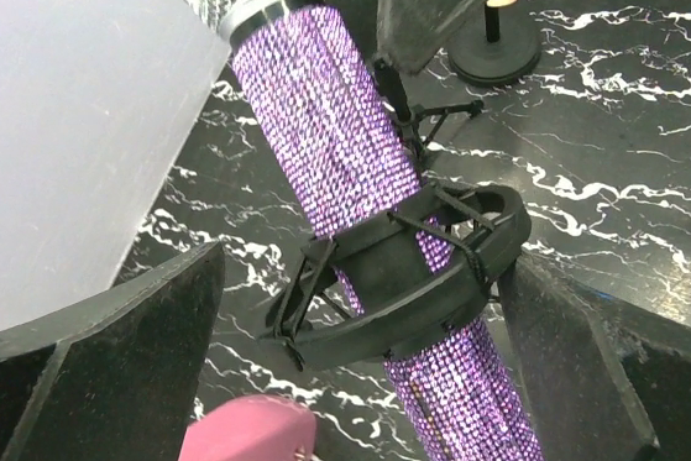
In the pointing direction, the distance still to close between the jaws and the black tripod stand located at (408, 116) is 29.8 centimeters.
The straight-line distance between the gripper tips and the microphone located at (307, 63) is 6.6 centimeters.
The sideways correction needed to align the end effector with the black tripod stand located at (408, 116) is 4.5 centimeters right.
